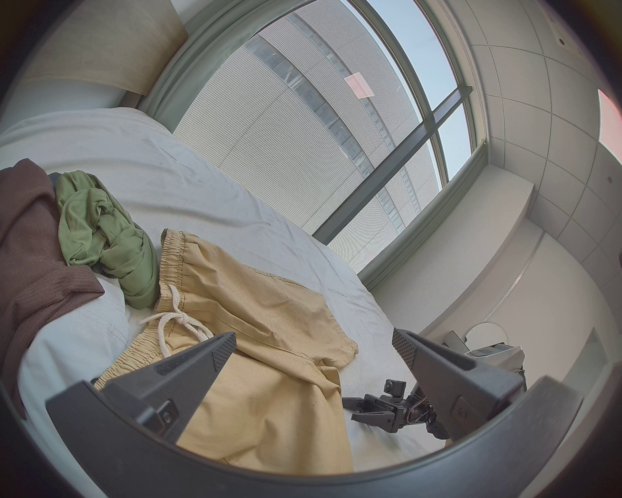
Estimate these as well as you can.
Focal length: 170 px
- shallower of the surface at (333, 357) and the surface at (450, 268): The surface at (333, 357)
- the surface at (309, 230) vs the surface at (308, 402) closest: The surface at (308, 402)
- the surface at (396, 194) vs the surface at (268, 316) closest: The surface at (268, 316)
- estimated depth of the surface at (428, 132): 45.7 inches
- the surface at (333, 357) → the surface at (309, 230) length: 49.1 inches
